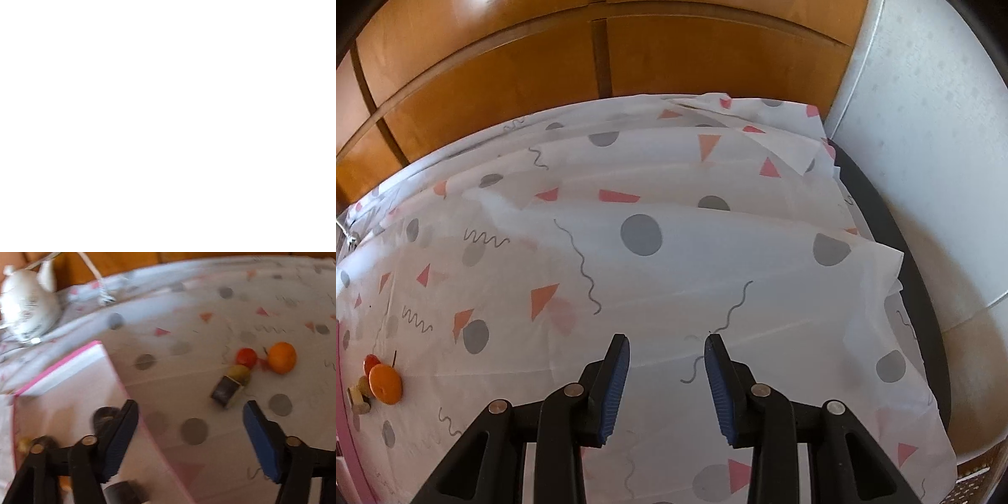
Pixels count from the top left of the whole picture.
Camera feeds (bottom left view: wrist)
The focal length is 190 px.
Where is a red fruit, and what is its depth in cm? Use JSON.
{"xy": [246, 356], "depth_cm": 22.8}
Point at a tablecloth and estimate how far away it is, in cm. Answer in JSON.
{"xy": [299, 322], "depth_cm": 29.7}
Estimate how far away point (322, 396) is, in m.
0.195
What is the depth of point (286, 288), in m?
0.363
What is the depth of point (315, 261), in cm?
45.3
